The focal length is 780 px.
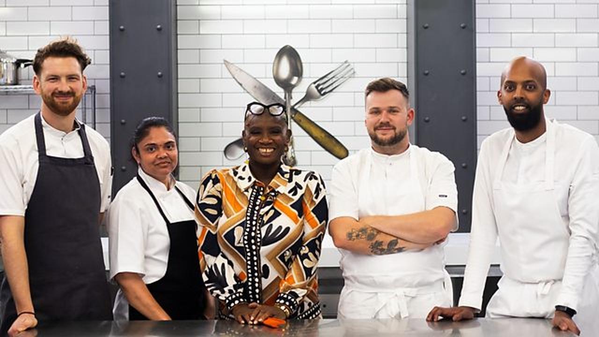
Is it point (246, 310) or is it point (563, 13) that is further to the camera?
point (563, 13)

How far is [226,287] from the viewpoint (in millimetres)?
2762

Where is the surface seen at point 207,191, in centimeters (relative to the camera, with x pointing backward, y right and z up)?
(-288, -34, -9)

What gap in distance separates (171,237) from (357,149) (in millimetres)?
2945

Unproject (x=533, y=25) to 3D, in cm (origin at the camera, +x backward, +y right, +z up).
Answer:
(-581, 174, 107)

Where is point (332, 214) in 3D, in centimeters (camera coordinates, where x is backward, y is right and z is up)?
(-302, 13, -18)

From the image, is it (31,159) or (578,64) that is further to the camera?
(578,64)

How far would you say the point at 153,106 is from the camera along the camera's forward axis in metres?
5.34

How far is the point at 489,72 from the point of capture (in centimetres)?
578

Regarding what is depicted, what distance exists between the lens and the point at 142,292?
2957 mm

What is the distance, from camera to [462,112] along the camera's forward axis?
17.4 ft

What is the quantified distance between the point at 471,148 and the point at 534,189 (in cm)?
259

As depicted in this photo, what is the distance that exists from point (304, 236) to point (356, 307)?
0.36 metres

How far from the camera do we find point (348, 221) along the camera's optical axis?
296 centimetres

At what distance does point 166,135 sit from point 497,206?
1.34m

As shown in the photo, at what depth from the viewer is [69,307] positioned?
286 centimetres

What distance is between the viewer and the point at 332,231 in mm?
2979

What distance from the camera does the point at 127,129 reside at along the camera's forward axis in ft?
17.5

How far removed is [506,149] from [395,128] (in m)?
0.42

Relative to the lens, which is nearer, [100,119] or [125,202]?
[125,202]

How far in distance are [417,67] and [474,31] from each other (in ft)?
1.51
